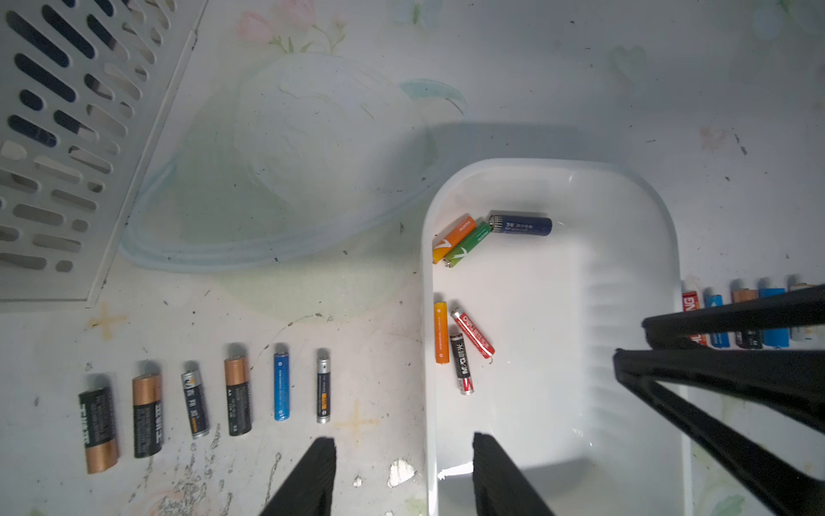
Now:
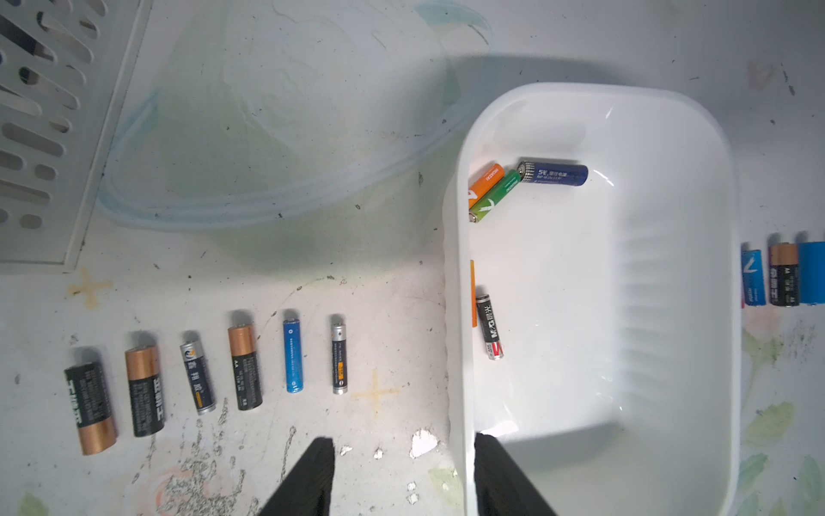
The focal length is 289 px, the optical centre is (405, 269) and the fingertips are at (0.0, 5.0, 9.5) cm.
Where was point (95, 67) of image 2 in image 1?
[128, 139]
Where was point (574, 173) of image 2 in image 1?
[539, 225]
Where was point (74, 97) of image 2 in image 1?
[109, 164]
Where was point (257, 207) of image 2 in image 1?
[256, 252]
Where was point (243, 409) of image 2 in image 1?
[234, 435]
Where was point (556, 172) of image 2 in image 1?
[522, 224]
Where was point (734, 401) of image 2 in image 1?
[684, 441]
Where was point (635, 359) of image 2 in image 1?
[603, 397]
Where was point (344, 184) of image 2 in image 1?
[334, 233]
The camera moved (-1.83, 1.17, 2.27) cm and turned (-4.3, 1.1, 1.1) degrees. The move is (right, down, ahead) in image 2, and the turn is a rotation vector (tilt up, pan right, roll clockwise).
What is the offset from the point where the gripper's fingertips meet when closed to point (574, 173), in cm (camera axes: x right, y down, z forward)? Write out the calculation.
Same point in image 1: (539, 225)
Lens distortion: small
Without the rotation = (539, 225) rotated by (4.3, -1.1, -1.1) degrees = (533, 200)
Shift in x = 533 - 574 = -41 px
Pixels from centre = 533 - 405 = 128 px
Depth = (focal length * move right - pixels from centre * move ahead) / shift = (289 * (-1.83) - 128 * 2.27) / (-41) = (-528.87 - 290.56) / (-41) = -819.43 / (-41) = 20.0 cm
Right of the camera ~ 11.7 cm
Down from the camera ~ -6.2 cm
From the fingertips = (right, down, depth) - fingertips = (11.7, -6.2, 20.0) - (0.0, 5.0, 9.5) = (11.7, -11.2, 10.5) cm
Between the fingers? no
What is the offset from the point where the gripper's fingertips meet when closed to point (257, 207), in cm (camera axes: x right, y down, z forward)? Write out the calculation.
Same point in image 1: (256, 252)
Lens distortion: small, but non-square pixels can throw off triangulation
Depth ~ 18.6 cm
Right of the camera ~ -9.6 cm
Down from the camera ~ -3.7 cm
From the fingertips = (right, down, depth) - fingertips = (-9.6, -3.7, 18.6) - (0.0, 5.0, 9.5) = (-9.6, -8.7, 9.1) cm
Between the fingers? no
